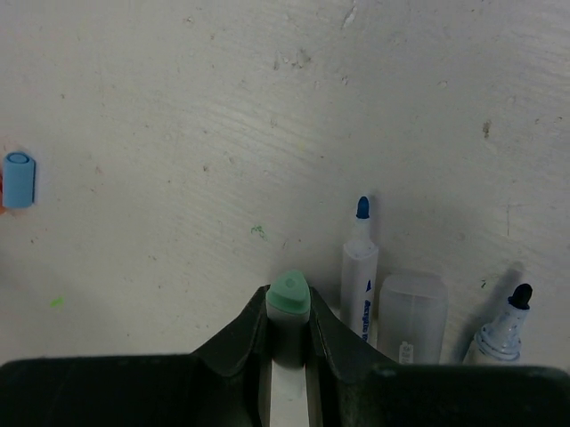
How much distance separates the camera from the surface at (196, 37)?
A) 4.7in
B) 1.1in
C) 9.6in
D) 2.3in
A
Would you say the surface at (514, 302) sits under 3in away from the camera?
A) No
B) Yes
A
Which one is deeper in the image, the surface at (150, 58) or the surface at (321, 52)?
A) the surface at (321, 52)
B) the surface at (150, 58)
B
